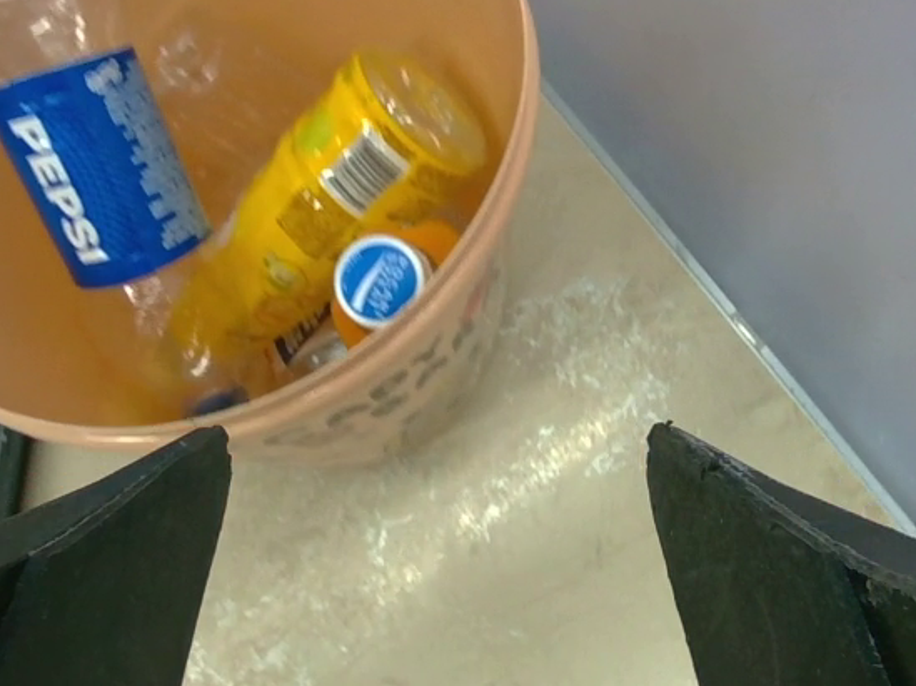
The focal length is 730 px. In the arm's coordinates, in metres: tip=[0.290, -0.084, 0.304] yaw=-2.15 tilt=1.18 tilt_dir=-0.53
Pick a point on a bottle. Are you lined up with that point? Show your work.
Bottle: pixel (17, 2)
Going straight down, the gripper lands at: (500, 579)
Offset right in the picture ≈ -0.157 m
Offset up in the picture ≈ 0.187 m
Picture right, in the arm's axes = (cos(yaw), sin(yaw)) = (cos(-2.15), sin(-2.15)) = (-0.547, -0.837)
Picture up, in the arm's axes = (-sin(yaw), cos(yaw)) = (0.837, -0.547)
Move = offset right × picture right + offset up × picture up = -0.157 × (-0.547, -0.837) + 0.187 × (0.837, -0.547) = (0.242, 0.029) m
New position = tip + move = (0.290, -0.084) + (0.242, 0.029) = (0.532, -0.055) m
Distance to move = √(0.242² + 0.029²) = 0.244 m
Lined up (within 0.02 m)? 0.244 ≥ 0.02, so no
